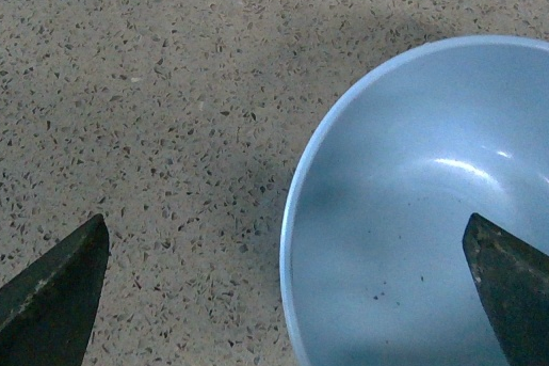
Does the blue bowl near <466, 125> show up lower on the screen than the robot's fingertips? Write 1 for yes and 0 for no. 0
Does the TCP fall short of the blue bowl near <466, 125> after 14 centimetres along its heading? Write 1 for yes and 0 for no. 0
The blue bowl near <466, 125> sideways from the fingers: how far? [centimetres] right by 7.7 centimetres
